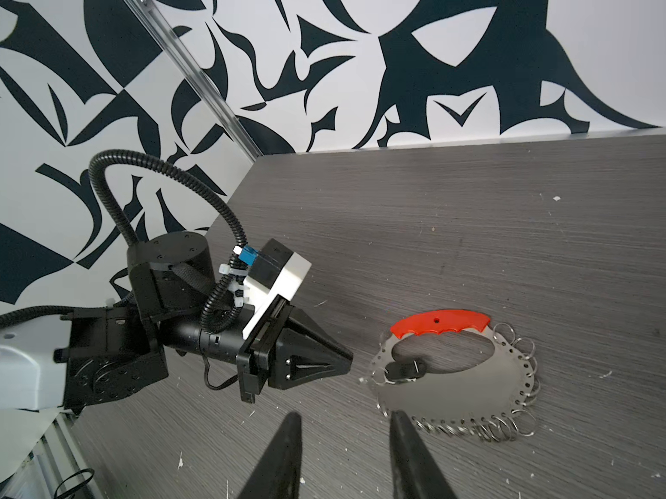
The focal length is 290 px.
Along the camera's viewing axis, the black key at (406, 369) is 34.9 cm out.
To be in line with the black key at (406, 369), the fingertips should slide 7.5 cm to the right.
